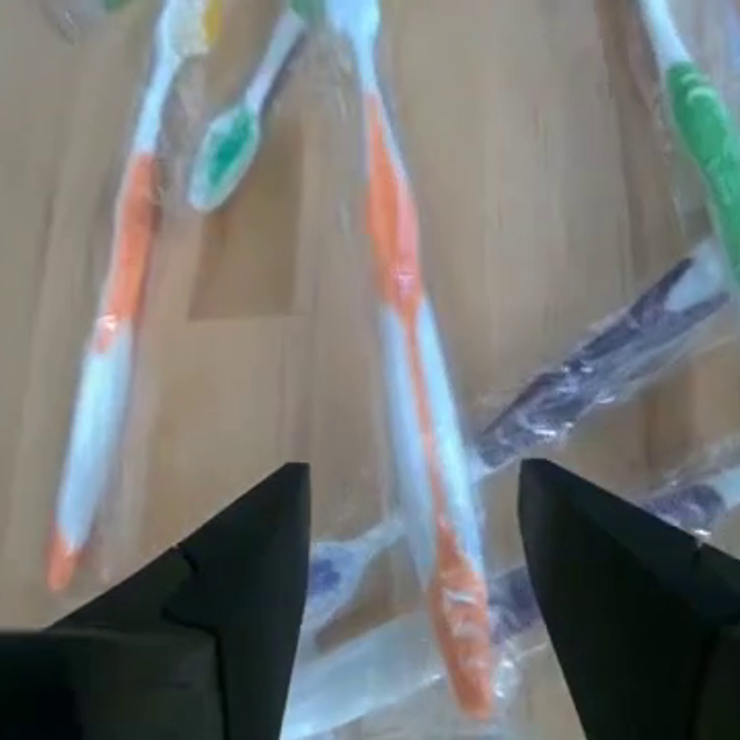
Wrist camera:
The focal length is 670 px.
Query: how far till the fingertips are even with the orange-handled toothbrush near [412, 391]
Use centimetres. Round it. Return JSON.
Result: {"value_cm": 3}
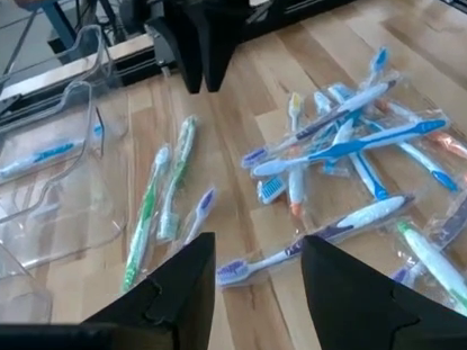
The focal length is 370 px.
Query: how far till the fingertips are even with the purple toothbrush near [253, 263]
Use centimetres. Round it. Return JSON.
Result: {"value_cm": 18}
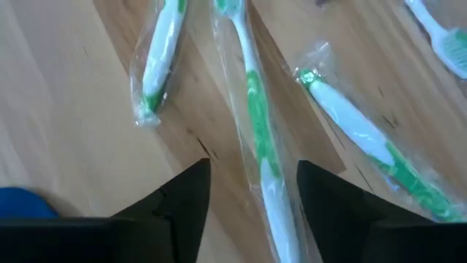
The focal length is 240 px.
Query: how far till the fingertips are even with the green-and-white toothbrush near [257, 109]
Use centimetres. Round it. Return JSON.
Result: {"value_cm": 3}
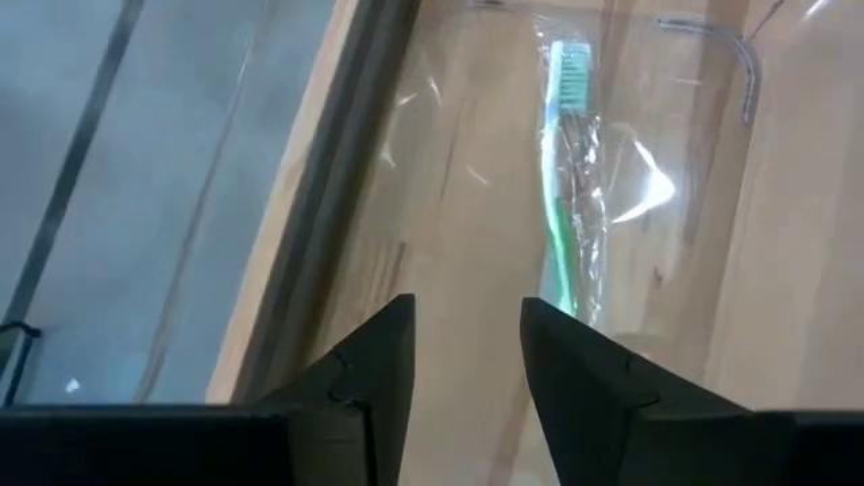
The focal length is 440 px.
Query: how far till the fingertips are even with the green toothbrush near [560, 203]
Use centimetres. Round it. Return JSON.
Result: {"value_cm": 8}
